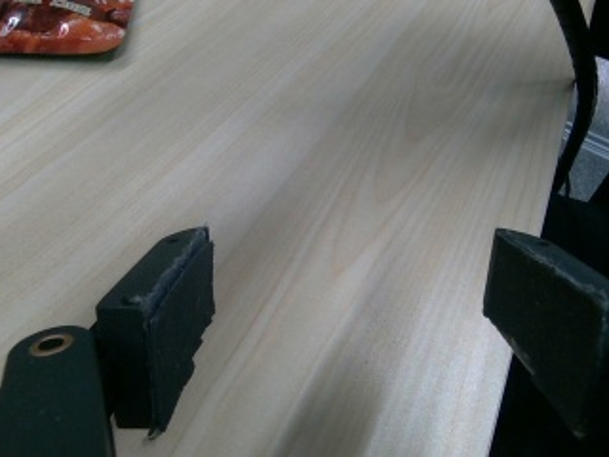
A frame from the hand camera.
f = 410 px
**Distance between the spot at column 375, row 412 and the spot at column 96, row 136 please
Report lengths in millimeters.**
Measured in 3D, the distance from the spot at column 375, row 412 to the spot at column 96, row 136 is 153mm.

**Would the spot at column 459, row 79 be more than 300mm from the camera in this shot? Return a boolean.**
false

**Could you check which is nearer to the camera, the spot at column 412, row 79 or the spot at column 307, row 355?**
Checking the spot at column 412, row 79 against the spot at column 307, row 355, the one with less depth is the spot at column 307, row 355.

**Estimate the true distance between the spot at column 459, row 79 and the spot at column 185, row 339. Report lengths in millimeters.**
The direct distance between the spot at column 459, row 79 and the spot at column 185, row 339 works out to 214mm.

**how far away is the spot at column 185, row 339 from the camera in this shot
Report lengths in millimeters.**
The z-distance from the camera to the spot at column 185, row 339 is 82mm.

